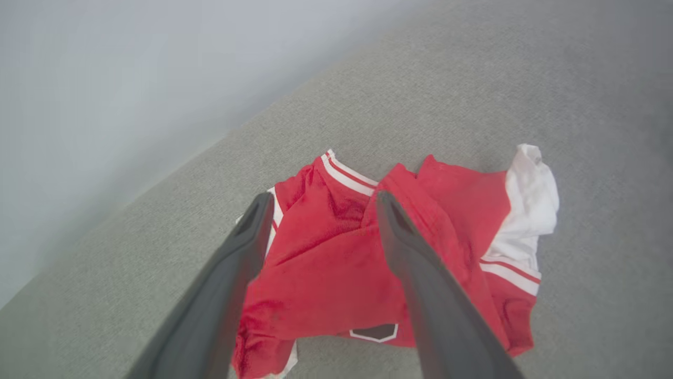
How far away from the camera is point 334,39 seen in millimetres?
550

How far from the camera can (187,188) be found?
316 mm

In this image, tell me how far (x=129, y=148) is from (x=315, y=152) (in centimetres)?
35.7

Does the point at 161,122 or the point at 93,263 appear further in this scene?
the point at 161,122

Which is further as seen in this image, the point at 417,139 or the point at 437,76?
the point at 437,76

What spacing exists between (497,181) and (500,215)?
0.031 meters

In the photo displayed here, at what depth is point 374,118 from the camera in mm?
317

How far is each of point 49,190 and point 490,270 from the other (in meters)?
0.620

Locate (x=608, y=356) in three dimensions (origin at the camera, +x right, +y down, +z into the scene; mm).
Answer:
(231, 148, 199)

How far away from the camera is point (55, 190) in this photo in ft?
1.316

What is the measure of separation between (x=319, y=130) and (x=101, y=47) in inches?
12.09

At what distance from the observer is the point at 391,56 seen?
370mm

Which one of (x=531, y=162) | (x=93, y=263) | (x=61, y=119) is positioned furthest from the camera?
(x=61, y=119)

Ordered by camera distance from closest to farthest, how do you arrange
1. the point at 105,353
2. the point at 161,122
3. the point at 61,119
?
the point at 105,353, the point at 61,119, the point at 161,122

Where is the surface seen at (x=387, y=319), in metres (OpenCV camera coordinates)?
(0.038, 0.101, 0.188)

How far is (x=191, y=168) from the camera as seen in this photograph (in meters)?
0.333

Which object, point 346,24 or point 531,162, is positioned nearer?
point 531,162

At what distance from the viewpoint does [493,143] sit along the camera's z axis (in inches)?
11.04

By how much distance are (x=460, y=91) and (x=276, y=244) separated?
0.282 metres

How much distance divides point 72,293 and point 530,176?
0.470 m

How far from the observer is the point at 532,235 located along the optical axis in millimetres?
199

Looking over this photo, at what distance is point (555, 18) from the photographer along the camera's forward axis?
369mm

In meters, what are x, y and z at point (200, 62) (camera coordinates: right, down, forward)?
(-0.220, -0.194, 0.414)
